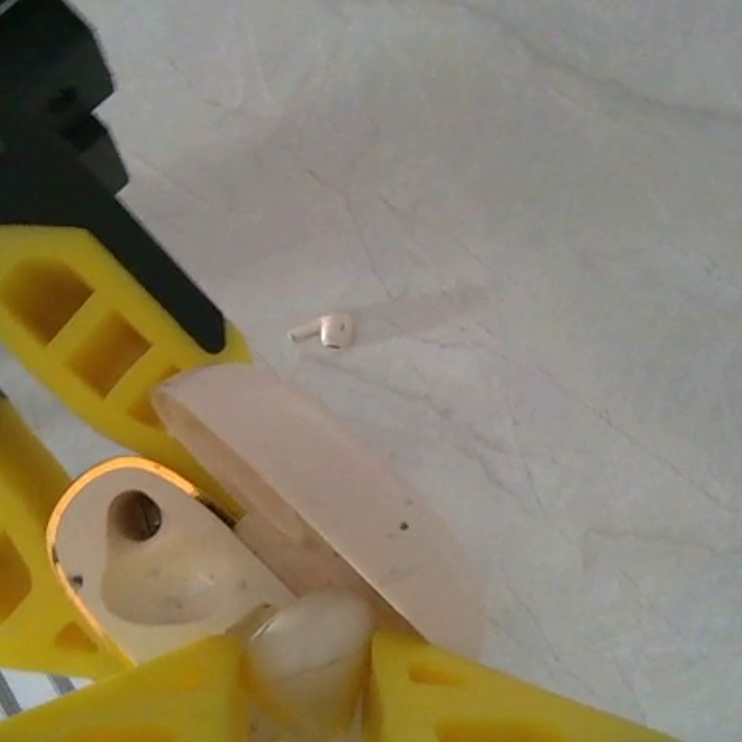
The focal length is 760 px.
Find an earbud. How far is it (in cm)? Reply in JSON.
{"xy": [336, 330], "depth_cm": 36.3}
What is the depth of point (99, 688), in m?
0.076
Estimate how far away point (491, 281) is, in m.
0.357
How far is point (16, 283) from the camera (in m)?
0.103
